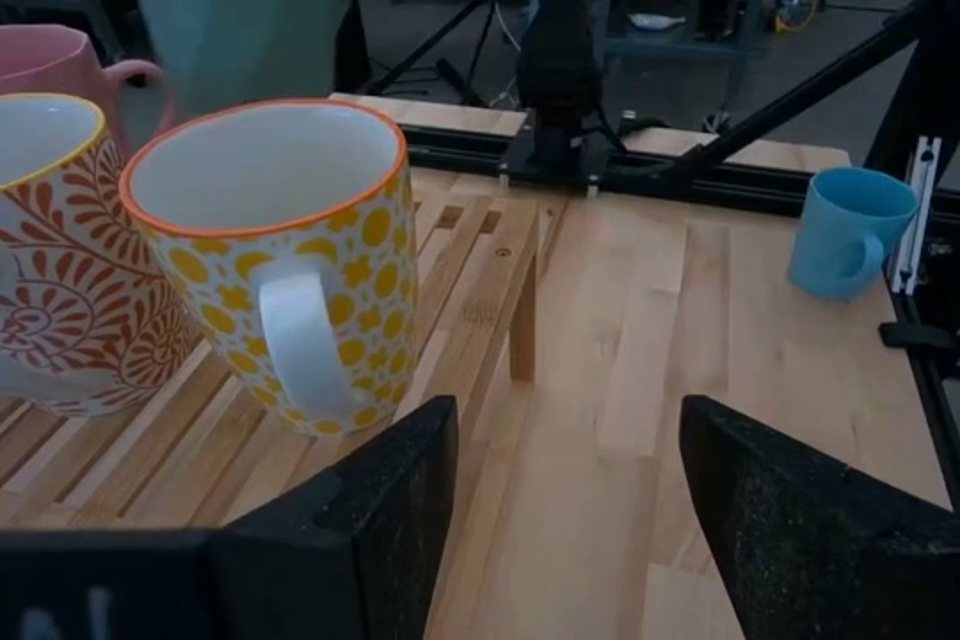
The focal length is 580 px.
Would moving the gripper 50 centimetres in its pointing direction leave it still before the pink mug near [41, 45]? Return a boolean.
false
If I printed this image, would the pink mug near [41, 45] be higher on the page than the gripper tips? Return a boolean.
true
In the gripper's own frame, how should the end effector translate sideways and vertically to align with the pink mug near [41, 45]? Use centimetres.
left 25.8 centimetres / up 9.0 centimetres
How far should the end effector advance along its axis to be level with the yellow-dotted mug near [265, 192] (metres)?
0.114 metres
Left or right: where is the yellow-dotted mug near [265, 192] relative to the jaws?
left
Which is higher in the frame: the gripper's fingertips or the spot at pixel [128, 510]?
the gripper's fingertips
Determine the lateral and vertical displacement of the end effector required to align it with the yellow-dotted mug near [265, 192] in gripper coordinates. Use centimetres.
left 10.4 centimetres / up 2.9 centimetres
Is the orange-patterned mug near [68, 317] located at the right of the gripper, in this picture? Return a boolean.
false
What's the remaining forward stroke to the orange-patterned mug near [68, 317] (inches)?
3.5 inches
